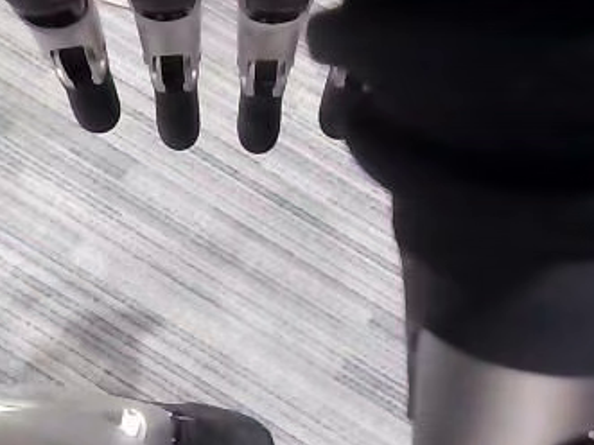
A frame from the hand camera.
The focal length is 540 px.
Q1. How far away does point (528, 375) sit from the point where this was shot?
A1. Maybe 8.0 cm.

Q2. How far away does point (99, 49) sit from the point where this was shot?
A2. Maybe 14.2 cm.

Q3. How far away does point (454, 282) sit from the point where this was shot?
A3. Maybe 7.7 cm.

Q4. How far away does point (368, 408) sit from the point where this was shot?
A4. Maybe 54.4 cm.

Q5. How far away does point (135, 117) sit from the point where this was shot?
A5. Maybe 61.1 cm.

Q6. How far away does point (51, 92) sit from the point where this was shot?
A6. Maybe 59.9 cm.

